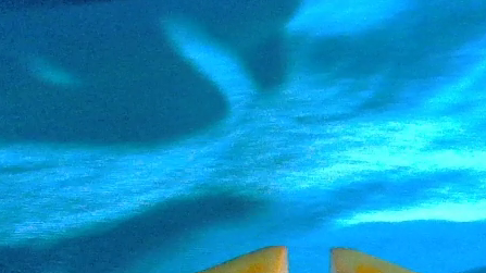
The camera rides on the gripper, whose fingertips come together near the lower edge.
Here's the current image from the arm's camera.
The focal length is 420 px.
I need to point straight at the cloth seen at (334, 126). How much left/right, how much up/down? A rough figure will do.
Right by 1 cm; up by 3 cm.
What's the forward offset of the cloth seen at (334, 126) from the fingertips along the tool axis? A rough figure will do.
1 cm.
